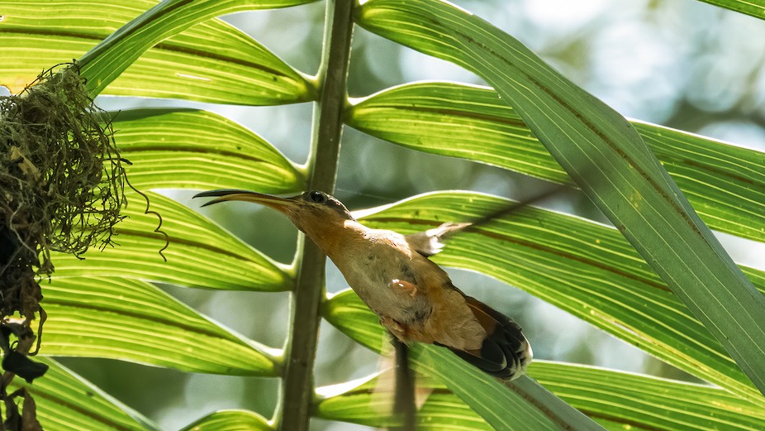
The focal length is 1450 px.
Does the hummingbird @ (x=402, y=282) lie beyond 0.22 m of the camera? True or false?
True.

